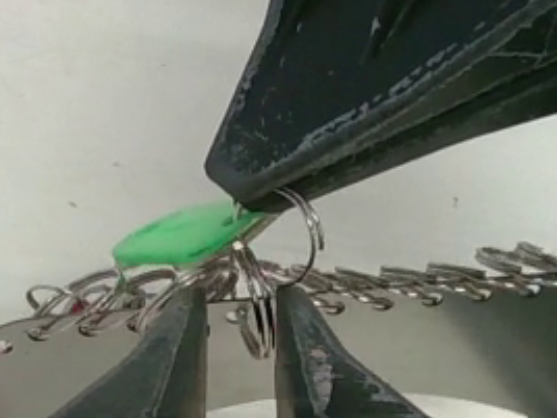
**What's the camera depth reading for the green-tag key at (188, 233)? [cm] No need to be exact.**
~15 centimetres

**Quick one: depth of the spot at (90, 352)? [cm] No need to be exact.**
~16 centimetres

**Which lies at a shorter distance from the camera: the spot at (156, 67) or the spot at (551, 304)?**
the spot at (551, 304)

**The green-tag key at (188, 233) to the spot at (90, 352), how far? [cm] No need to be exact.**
~4 centimetres

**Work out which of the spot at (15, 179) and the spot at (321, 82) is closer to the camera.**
the spot at (321, 82)

